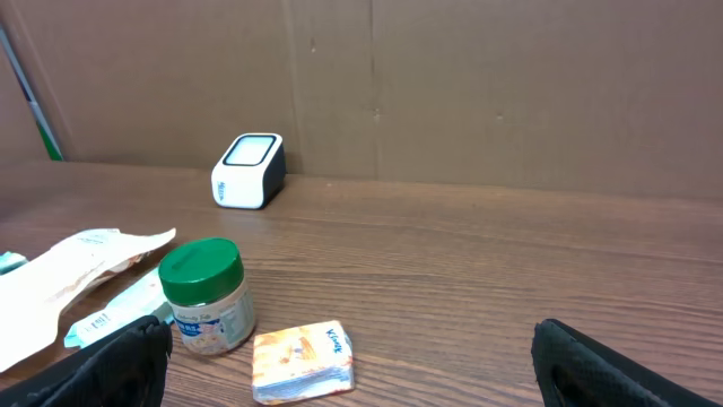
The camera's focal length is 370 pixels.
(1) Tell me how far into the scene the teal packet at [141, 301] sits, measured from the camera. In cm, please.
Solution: 35.8 centimeters
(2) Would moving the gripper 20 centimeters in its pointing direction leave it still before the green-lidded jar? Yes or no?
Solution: no
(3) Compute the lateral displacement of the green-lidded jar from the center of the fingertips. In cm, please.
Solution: 12.2 centimeters left
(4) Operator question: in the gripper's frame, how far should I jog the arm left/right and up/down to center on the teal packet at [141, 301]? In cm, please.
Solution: 21.5 centimeters left / 16.7 centimeters down
